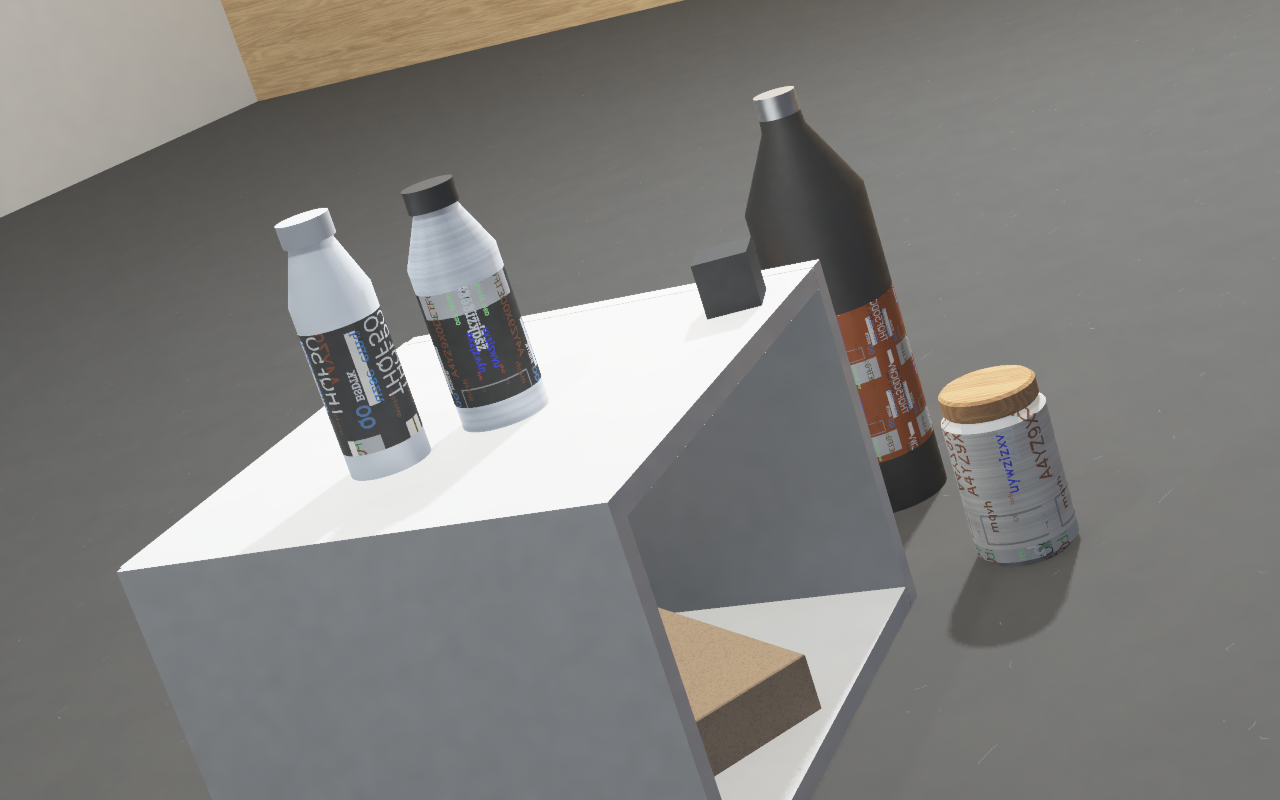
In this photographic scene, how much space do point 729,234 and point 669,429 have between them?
141.6 cm

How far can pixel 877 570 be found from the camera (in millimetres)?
1305

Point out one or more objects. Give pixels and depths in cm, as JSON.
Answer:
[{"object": "cube", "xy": [728, 278], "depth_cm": 119.0}]

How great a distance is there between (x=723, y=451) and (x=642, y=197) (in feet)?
4.946

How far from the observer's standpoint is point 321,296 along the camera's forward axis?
107.2 centimetres

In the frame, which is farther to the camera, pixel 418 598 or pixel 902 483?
pixel 902 483

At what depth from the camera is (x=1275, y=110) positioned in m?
2.190

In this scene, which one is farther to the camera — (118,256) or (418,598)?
(118,256)

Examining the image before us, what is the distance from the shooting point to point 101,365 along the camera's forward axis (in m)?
2.840

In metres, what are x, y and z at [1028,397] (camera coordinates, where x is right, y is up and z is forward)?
(0.247, 0.002, 1.281)

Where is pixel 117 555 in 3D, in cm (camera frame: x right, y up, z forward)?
(-50.6, -15.1, 195.3)

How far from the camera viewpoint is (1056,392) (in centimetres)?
158.9

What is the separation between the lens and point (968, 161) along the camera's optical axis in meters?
2.401

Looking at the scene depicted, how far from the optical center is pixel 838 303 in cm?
141.4

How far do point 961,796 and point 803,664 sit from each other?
137 millimetres

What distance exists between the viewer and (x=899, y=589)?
4.270ft

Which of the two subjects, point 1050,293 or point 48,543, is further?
point 48,543

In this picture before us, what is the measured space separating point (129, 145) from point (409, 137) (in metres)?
1.495
